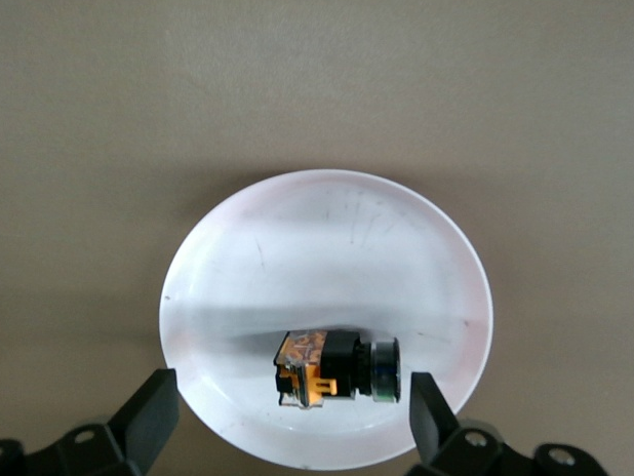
What's the distance to the spot at [584, 343] from the camera position? Reply in plain English.
I'd say 0.241 meters.
Estimate the camera's range to the spot at [93, 189]. Reply in plain English.
0.221 meters, roughly.
Depth reading at the spot at [157, 147]? Reply in plain English.
Close to 0.215 meters.
The spot at [546, 461] vs the spot at [327, 318], which is nearer the lens? Reply in plain English.
The spot at [546, 461] is closest.
Work out how far the spot at [115, 135] is from the camera's viewpoint. Reply in plain English.
Estimated at 0.213 meters.
